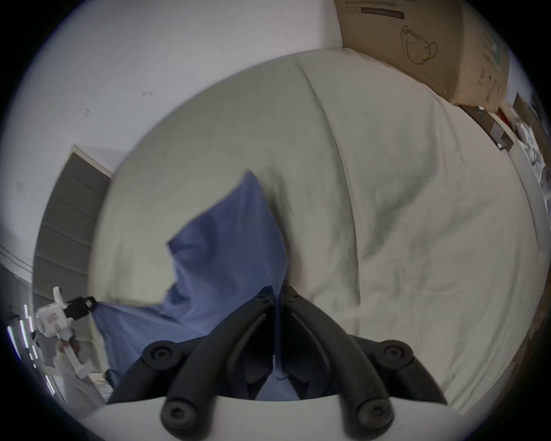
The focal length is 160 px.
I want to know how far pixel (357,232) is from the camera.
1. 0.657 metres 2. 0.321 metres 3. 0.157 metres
3
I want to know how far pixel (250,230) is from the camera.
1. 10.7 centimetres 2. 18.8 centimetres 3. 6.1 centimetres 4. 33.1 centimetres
2
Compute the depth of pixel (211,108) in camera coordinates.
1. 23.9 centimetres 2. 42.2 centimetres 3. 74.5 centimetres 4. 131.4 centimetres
2
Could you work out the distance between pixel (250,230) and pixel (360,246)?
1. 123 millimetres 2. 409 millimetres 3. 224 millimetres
1
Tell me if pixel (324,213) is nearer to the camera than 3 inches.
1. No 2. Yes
1
